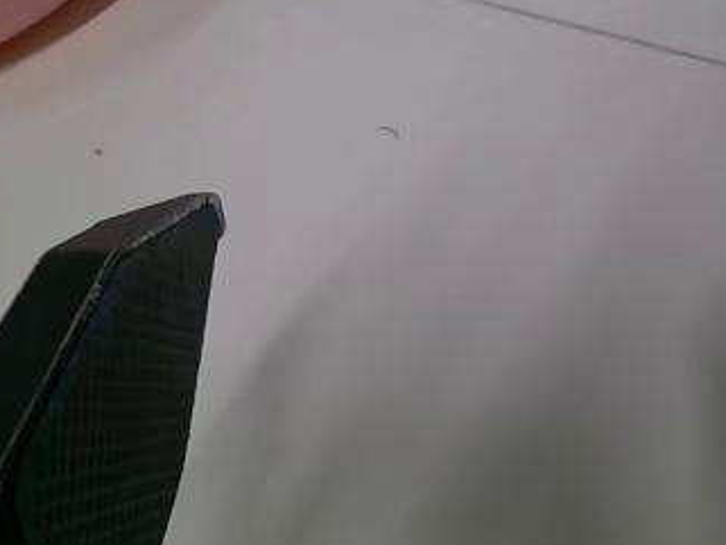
Estimate the distance that separates the spot at (473, 166) and the spot at (566, 166). Report lengths in mm. A rough figure will do. Just the number. Answer: 22
What's the z-distance of the spot at (566, 166) from the camera? Report lengths in mm. A rough figure will do. Just the number. Answer: 205
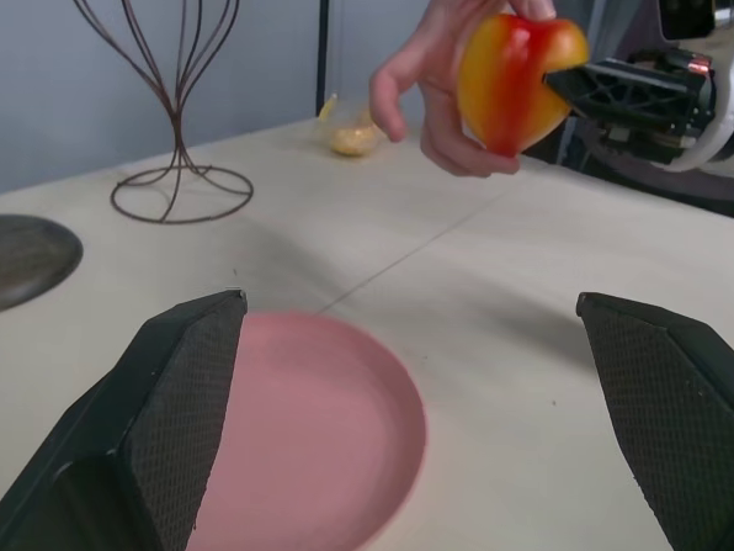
Estimate the distance that separates the spot at (501, 359) and the spot at (181, 372). Report lengths in mm. A rough figure will do. Just the number. Answer: 323
What's the z-distance of the spot at (508, 441) from the camera? Report lengths in mm. A rough figure will do. Just the number. Answer: 299
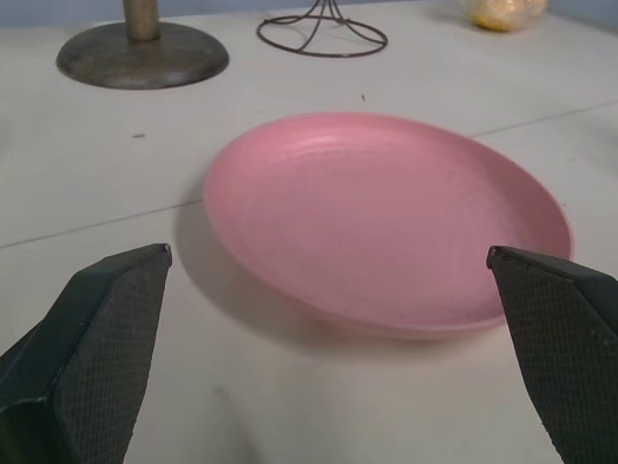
Estimate the distance that separates the spot at (612, 433) and the spot at (231, 230). Report lengths in mm. A rough figure will do. Just the number. Answer: 192
What's the z-distance of the spot at (491, 227) from the camera? Report lengths in mm. A rough figure will do. Just the number. Answer: 271
